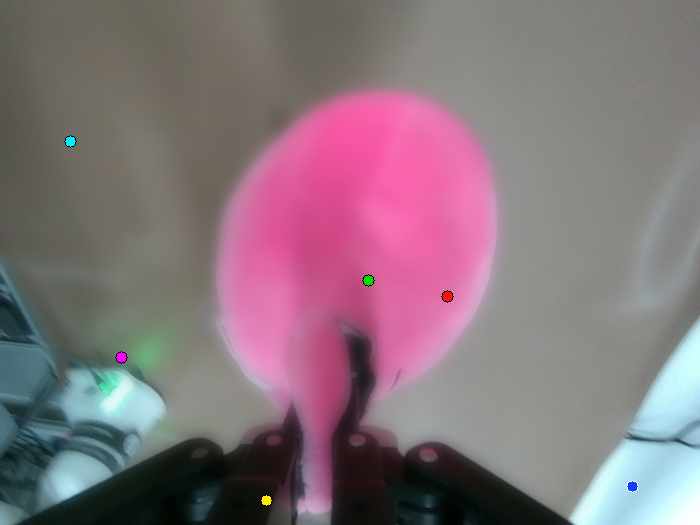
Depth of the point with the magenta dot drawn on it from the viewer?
856 mm
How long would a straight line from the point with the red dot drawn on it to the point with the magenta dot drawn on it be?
863 mm
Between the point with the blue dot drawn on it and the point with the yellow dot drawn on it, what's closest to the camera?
the point with the yellow dot drawn on it
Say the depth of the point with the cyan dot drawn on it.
592 mm
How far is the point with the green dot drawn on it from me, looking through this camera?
170 mm
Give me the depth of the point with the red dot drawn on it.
181 mm
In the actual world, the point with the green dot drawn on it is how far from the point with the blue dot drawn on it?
1002 mm
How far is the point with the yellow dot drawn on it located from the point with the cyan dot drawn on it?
669 mm
